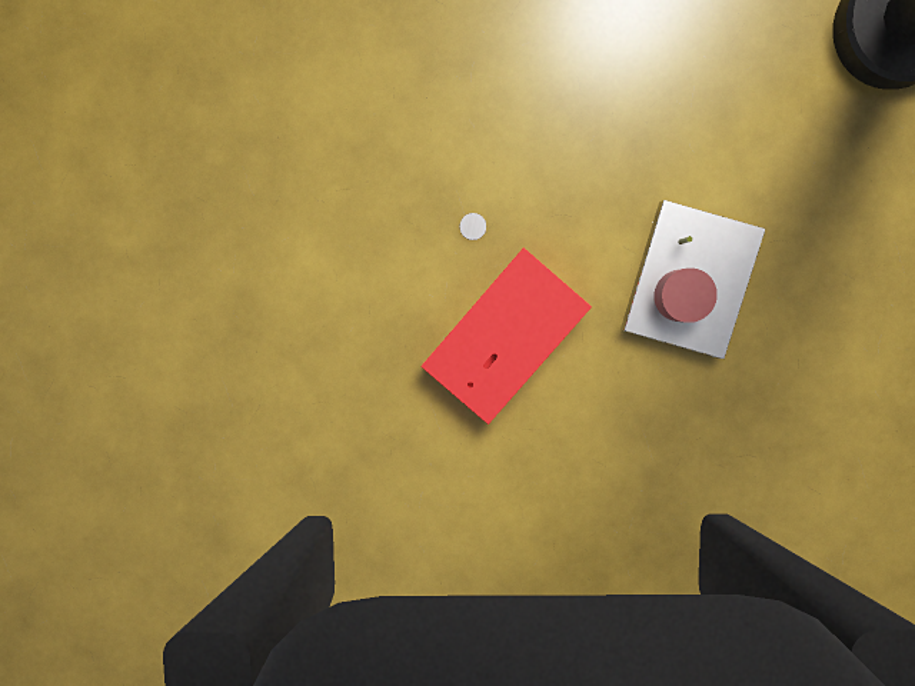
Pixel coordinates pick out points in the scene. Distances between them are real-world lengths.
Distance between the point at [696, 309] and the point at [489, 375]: 15.8 cm
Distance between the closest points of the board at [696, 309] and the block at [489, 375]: 3.1 cm
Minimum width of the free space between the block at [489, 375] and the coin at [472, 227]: 3.0 cm
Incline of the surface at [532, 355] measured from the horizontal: 0°
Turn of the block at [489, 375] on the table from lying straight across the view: 49°
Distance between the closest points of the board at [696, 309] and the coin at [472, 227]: 12.2 cm
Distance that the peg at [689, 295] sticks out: 2.0 cm
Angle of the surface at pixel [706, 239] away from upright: 90°
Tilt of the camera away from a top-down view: 4°
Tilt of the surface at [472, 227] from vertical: 90°
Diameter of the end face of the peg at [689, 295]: 4.0 cm
